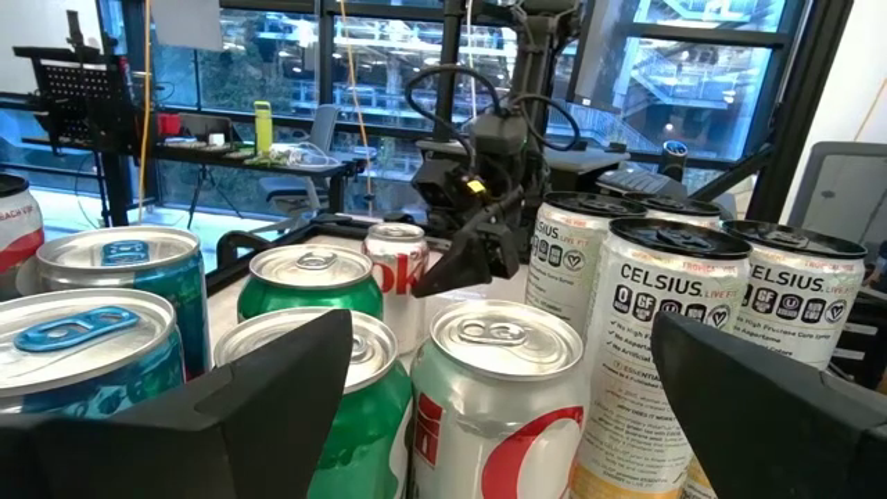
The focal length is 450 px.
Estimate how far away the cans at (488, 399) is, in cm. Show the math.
Physical size ≈ 6.0 cm
Edges: (413, 399), (588, 399)
Size in pixels = 588 − 413 = 175 px
Depth = focal length × physical size ÷ size in pixels = 450 × 6.0 ÷ 175 = 15.4 cm
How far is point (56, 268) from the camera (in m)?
0.157
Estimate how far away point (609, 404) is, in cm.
19.6
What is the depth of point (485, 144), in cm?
47.3
